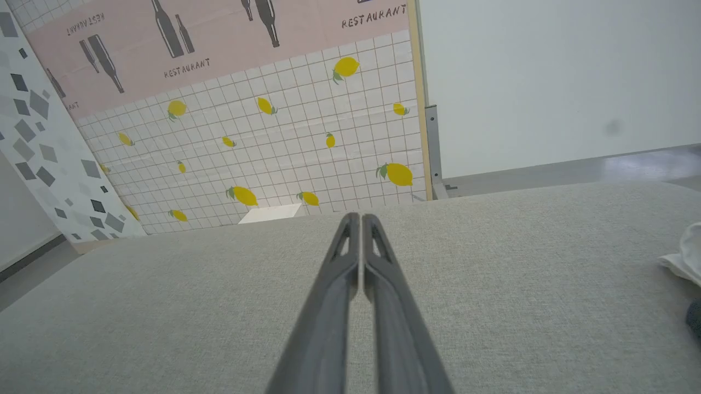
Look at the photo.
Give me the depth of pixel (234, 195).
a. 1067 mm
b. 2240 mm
a
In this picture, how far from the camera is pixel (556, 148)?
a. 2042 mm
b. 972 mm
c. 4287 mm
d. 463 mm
b
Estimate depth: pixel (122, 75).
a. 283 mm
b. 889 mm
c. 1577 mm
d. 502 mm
b
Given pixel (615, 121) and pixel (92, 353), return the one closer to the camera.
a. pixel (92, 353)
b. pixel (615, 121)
a
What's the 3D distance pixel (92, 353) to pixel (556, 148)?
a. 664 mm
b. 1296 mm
b
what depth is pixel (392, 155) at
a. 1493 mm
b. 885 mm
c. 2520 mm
b
